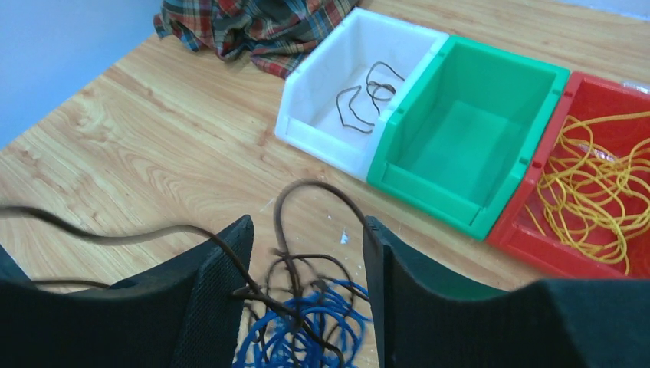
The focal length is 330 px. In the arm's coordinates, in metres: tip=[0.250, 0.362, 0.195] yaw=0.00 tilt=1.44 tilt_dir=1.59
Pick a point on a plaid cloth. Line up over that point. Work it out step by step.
Plaid cloth: pixel (278, 28)
Spot straight below the gripper: (339, 310)
Gap right in the picture ≈ -0.074 m
Gap up in the picture ≈ 0.368 m
Picture right, in the arm's axes = (cos(yaw), sin(yaw)) = (cos(0.00), sin(0.00)) = (1.000, 0.000)
Picture up, in the arm's axes = (-sin(yaw), cos(yaw)) = (0.000, 1.000)
Move = gap right × picture right + gap up × picture up = -0.074 × (1.000, 0.000) + 0.368 × (0.000, 1.000) = (-0.074, 0.368) m
Target = tip + move = (0.250, 0.362) + (-0.074, 0.368) = (0.176, 0.730) m
Length of the move = √((-0.074)² + 0.368²) = 0.375 m
Lined up before moving (within 0.02 m)? 0.375 ≥ 0.02, so no
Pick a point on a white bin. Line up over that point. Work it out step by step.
White bin: pixel (371, 38)
Spot straight below the gripper: (339, 310)
Gap right in the picture ≈ 0.052 m
Gap up in the picture ≈ 0.307 m
Picture right, in the arm's axes = (cos(yaw), sin(yaw)) = (cos(0.00), sin(0.00)) = (1.000, 0.000)
Picture up, in the arm's axes = (-sin(yaw), cos(yaw)) = (0.000, 1.000)
Move = gap right × picture right + gap up × picture up = 0.052 × (1.000, 0.000) + 0.307 × (0.000, 1.000) = (0.052, 0.307) m
Target = tip + move = (0.250, 0.362) + (0.052, 0.307) = (0.302, 0.669) m
Length of the move = √(0.052² + 0.307²) = 0.311 m
Lined up before moving (within 0.02 m)? 0.311 ≥ 0.02, so no
